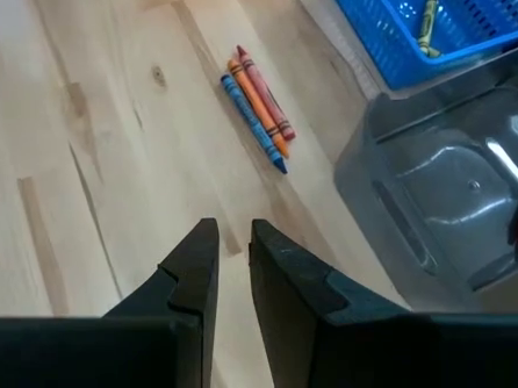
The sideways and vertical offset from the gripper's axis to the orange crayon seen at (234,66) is 1.2 cm to the right and 3.1 cm up.
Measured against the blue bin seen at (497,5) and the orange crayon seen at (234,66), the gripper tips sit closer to the orange crayon.
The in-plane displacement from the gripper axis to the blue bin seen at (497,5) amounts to 21.5 cm to the right and 7.7 cm up.
